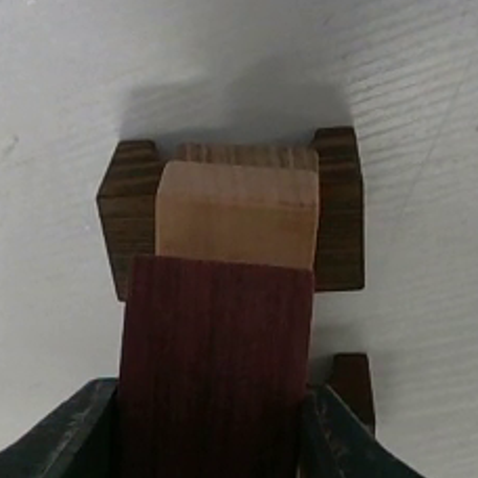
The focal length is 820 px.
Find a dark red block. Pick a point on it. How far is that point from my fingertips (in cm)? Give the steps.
Where the fingertips would meet: at (210, 399), depth ≈ 14.9 cm
Dark red block: at (214, 361), depth ≈ 13.5 cm
Ahead = object depth - fingertip depth = 13.5 - 14.9 = -1.4 cm
Right of the fingertips ≈ 0.1 cm
Down from the fingertips ≈ -0.8 cm
Total distance = √(ahead² + right² + down²) = √((-1.4)² + 0.1² + (-0.8)²) = 1.6 cm
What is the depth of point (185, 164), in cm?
16.0
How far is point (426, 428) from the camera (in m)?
0.26
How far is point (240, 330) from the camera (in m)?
0.14
